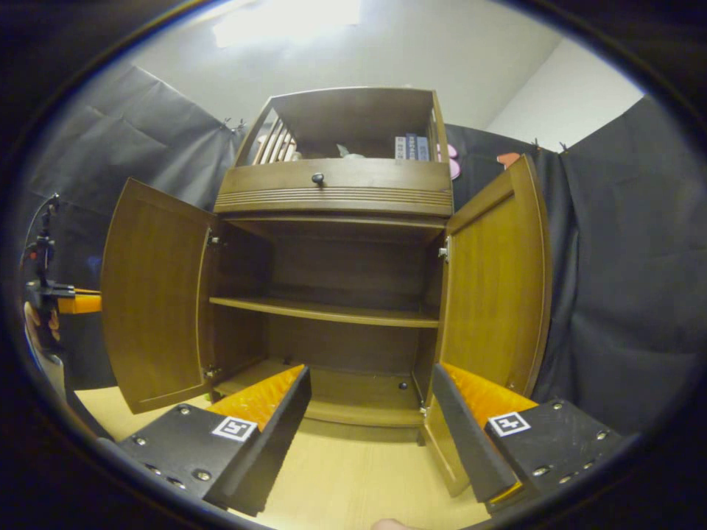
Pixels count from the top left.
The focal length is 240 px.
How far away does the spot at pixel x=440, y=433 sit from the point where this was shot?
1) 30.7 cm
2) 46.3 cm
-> 1
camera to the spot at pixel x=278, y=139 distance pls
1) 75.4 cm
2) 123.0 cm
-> 1
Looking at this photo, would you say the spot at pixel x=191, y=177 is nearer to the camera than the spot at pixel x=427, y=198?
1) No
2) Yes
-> 1
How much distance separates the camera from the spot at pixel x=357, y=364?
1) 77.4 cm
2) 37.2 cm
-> 1
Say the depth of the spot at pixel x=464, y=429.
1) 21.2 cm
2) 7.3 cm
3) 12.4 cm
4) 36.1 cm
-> 2
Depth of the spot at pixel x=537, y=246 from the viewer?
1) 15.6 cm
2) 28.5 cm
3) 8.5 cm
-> 1
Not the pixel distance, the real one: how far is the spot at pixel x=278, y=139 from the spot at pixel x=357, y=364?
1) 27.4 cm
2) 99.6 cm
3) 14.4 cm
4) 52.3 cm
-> 2
